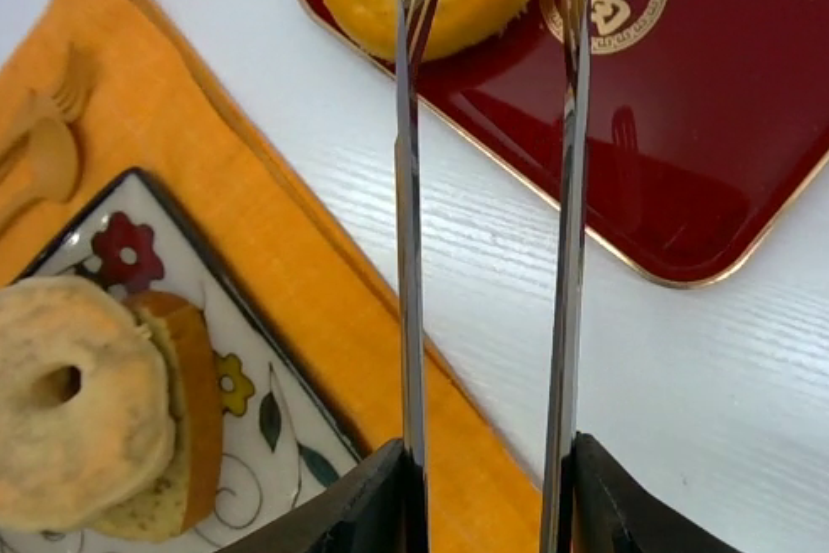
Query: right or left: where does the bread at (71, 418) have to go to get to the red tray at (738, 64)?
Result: Right.
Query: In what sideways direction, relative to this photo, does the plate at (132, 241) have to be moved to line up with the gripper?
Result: Right.
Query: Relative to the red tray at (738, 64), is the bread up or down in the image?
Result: Down.
